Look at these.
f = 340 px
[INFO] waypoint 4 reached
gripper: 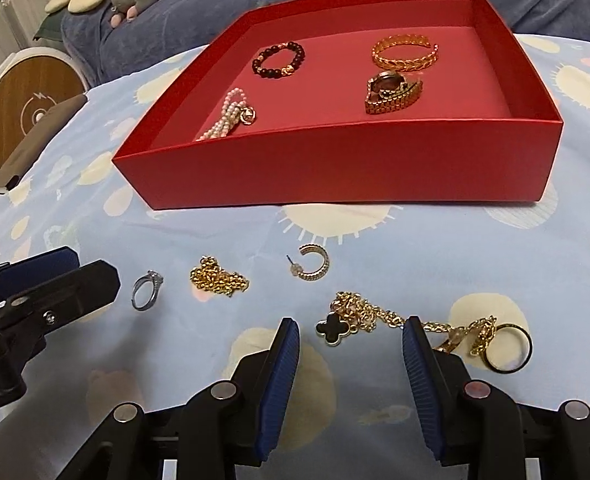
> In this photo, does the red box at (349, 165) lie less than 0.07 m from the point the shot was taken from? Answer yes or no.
no
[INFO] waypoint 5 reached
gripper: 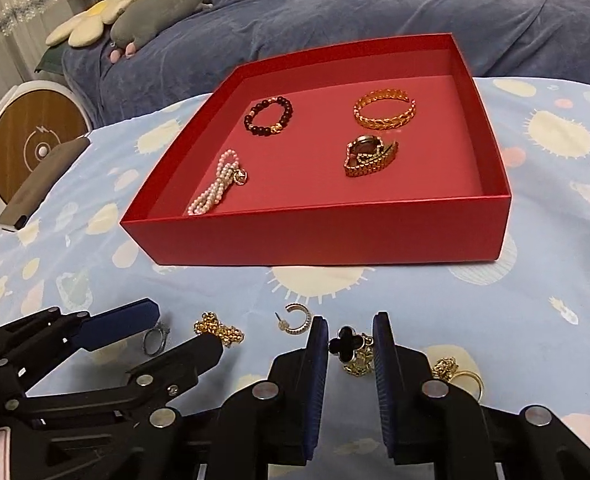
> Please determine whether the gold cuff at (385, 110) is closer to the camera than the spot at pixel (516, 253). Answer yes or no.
no
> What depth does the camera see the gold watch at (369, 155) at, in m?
0.236 m
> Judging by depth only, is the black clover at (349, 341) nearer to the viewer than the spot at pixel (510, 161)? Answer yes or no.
yes
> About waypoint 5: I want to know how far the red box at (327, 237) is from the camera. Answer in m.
0.178 m
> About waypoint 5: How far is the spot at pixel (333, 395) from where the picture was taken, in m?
0.153 m
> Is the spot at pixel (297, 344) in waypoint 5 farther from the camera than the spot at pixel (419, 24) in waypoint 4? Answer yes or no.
no
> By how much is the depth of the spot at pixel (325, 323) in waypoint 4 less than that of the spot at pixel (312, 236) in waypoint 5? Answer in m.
0.039 m
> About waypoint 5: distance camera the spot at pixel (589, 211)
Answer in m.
0.158 m
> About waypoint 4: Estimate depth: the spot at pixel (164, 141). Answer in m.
0.230 m
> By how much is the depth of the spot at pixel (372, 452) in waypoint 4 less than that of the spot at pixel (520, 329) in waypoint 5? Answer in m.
0.034 m
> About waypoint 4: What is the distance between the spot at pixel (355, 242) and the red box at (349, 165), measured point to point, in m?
0.036 m
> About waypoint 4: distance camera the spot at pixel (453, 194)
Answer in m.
0.147 m
